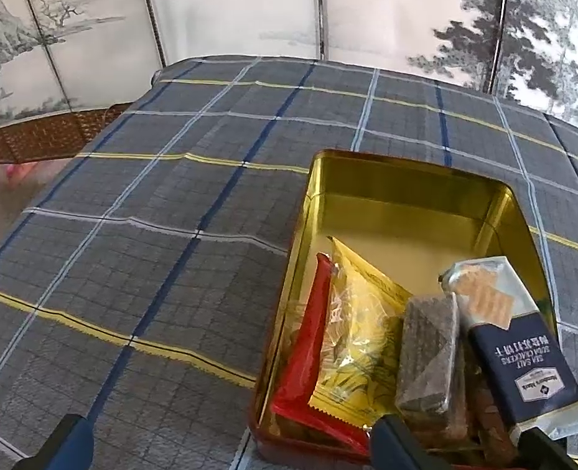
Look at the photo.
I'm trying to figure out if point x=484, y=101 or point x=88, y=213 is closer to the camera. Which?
point x=88, y=213
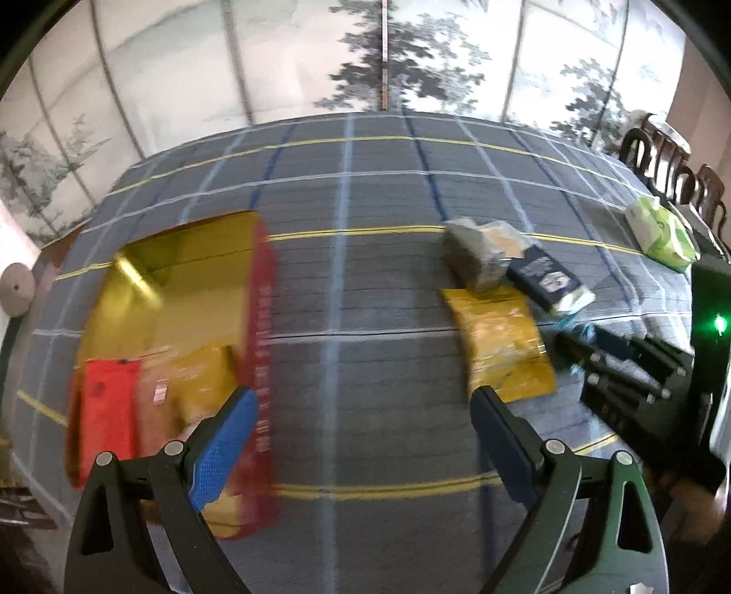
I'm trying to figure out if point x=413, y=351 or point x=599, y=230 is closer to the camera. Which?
point x=413, y=351
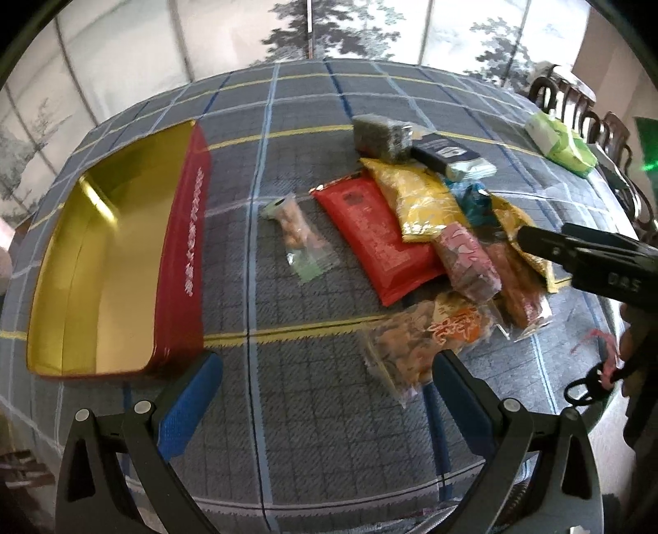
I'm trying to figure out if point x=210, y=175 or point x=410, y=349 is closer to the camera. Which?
point x=410, y=349
